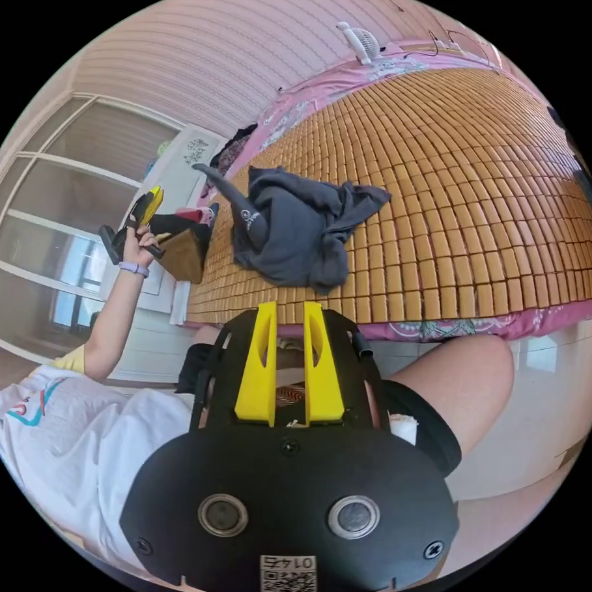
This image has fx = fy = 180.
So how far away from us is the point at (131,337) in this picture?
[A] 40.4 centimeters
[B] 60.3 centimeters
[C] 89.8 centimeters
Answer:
C
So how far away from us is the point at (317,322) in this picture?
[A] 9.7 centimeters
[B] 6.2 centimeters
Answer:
A
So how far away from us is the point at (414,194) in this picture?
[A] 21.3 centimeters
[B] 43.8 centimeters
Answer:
A
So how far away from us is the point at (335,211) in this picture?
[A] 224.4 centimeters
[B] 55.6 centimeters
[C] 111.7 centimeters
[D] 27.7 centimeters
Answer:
D
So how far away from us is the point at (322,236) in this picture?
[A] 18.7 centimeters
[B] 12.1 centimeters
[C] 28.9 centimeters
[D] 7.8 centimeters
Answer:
C
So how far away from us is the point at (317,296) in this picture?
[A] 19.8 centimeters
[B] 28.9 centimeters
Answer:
B
